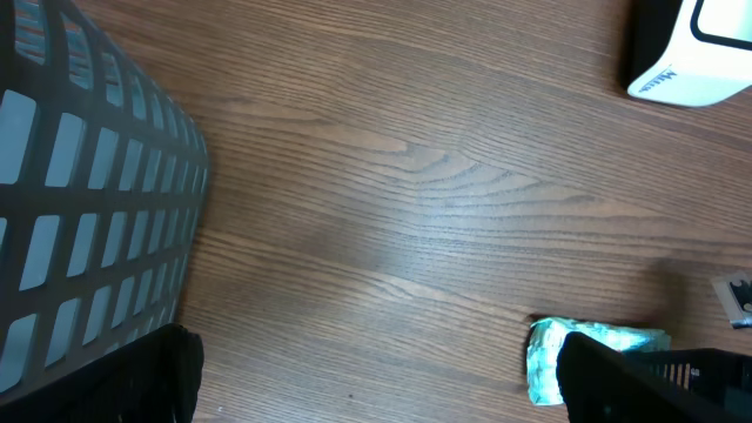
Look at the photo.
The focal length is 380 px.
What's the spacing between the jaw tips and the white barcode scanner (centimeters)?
36.5 centimeters
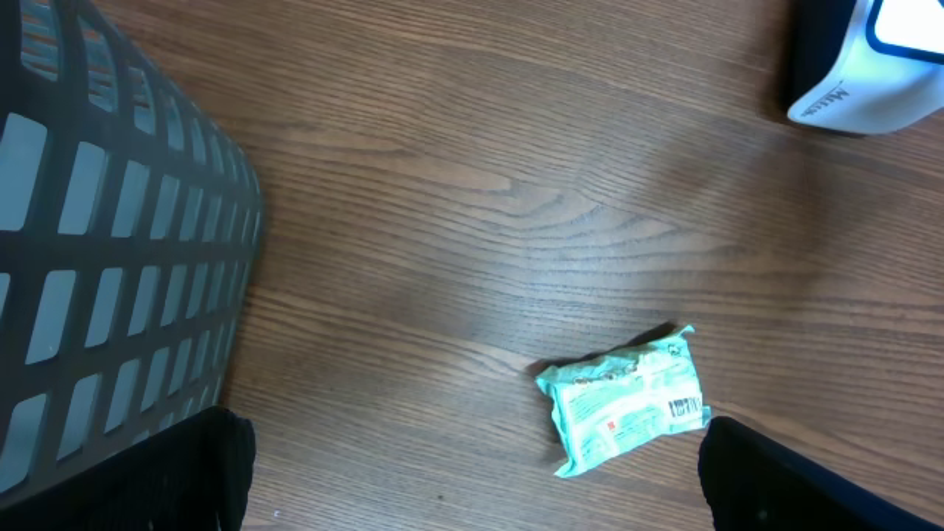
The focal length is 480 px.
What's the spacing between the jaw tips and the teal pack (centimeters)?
26.8 centimeters
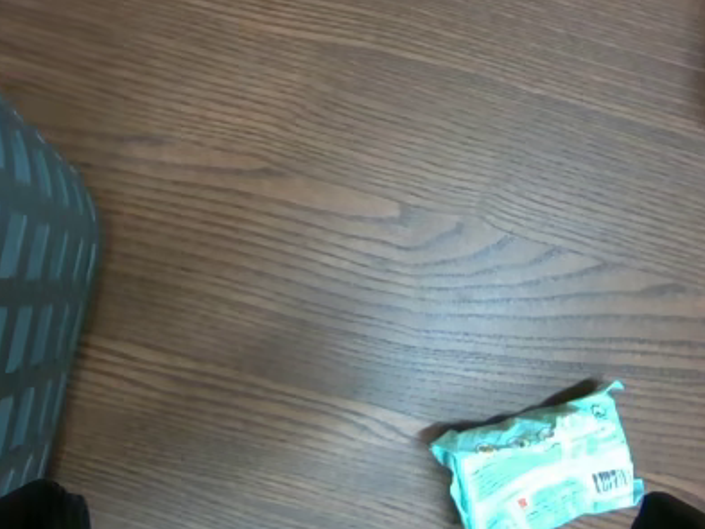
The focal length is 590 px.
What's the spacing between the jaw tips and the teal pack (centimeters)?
26.8 centimeters
